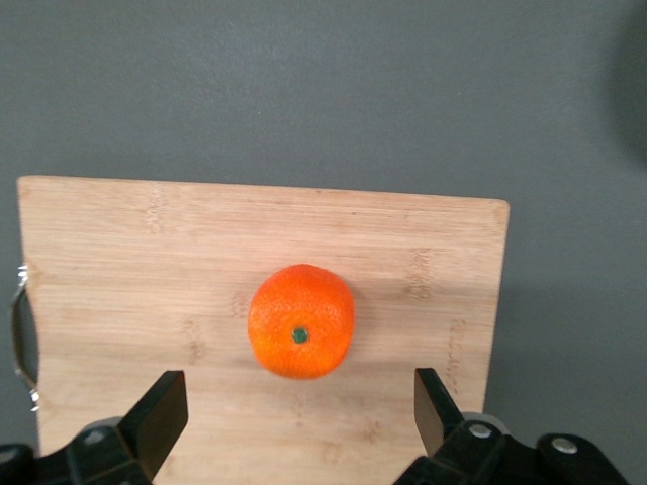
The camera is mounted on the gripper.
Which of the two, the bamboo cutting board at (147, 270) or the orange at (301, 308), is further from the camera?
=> bamboo cutting board
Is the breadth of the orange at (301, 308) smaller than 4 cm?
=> no
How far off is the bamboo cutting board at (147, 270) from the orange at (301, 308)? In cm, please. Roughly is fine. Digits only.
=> 12
